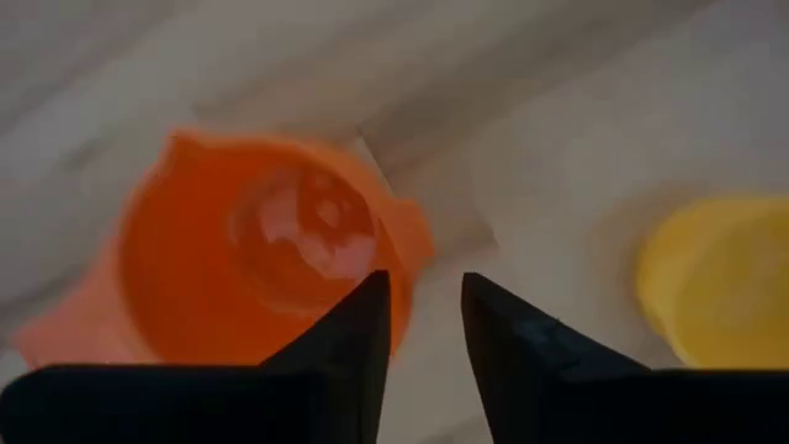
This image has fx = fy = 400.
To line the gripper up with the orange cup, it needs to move 0.063m left.
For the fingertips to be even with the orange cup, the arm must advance 0.053m.
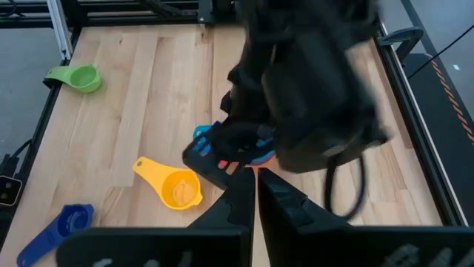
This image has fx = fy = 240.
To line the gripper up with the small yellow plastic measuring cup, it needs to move 0.115m left.
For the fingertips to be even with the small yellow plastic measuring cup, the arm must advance 0.263m.
